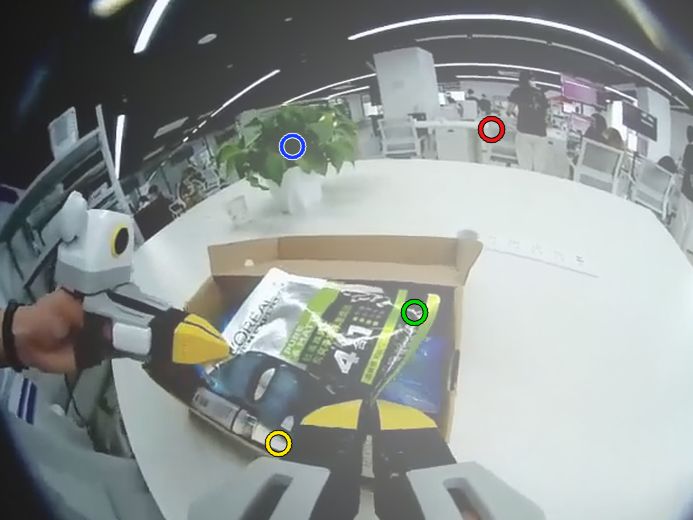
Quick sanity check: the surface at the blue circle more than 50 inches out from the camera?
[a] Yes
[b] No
b
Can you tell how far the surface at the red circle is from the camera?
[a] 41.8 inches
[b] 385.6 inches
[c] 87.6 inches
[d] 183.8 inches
c
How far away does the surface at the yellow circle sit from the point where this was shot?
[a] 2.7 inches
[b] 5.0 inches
b
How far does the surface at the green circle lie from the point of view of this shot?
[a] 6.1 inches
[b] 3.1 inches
a
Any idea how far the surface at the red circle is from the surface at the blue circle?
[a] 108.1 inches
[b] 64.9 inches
a
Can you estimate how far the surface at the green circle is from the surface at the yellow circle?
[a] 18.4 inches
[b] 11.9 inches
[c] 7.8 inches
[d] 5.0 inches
d
